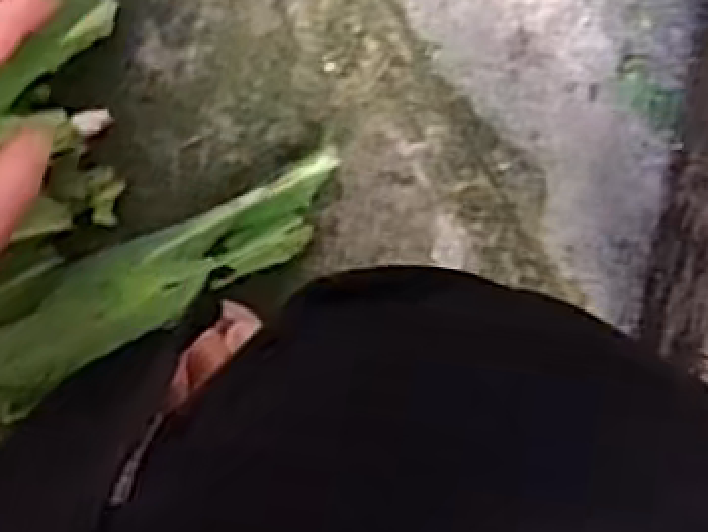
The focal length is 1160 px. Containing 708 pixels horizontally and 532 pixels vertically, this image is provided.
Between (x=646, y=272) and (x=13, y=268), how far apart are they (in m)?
0.351

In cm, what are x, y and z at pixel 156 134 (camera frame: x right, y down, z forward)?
(-9.9, -6.6, 57.7)

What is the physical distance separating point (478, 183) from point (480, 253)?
3.7cm

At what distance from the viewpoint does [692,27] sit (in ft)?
2.127

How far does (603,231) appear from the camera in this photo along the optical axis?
67.3cm

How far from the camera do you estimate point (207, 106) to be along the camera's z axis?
575 millimetres

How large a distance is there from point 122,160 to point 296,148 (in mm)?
88

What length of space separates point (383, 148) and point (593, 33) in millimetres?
153

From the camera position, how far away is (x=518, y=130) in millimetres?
665

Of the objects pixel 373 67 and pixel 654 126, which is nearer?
pixel 373 67

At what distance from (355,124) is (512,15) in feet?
0.433

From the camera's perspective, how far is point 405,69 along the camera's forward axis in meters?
0.588

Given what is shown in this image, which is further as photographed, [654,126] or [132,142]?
[654,126]

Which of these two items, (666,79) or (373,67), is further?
(666,79)

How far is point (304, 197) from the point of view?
578 millimetres

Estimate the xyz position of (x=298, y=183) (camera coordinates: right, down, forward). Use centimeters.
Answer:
(-2.8, -4.1, 57.3)

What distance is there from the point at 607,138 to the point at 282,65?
0.662 ft

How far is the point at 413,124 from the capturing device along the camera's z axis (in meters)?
0.592

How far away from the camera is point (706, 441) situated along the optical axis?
0.791 ft

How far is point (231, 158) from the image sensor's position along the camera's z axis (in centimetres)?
58.3

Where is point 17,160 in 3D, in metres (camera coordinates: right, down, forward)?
(-0.128, -0.040, 0.433)
